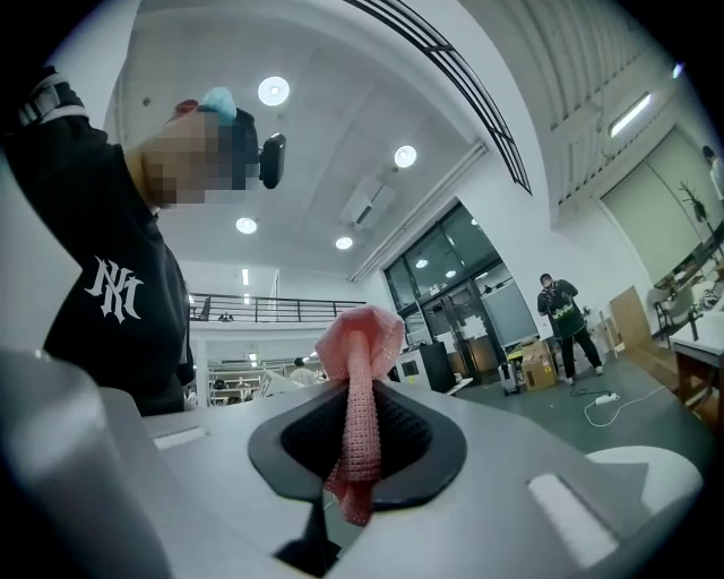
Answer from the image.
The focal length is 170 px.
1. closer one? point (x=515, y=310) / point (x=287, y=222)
point (x=515, y=310)
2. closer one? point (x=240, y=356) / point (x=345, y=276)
point (x=240, y=356)
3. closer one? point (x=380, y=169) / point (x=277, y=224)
point (x=380, y=169)
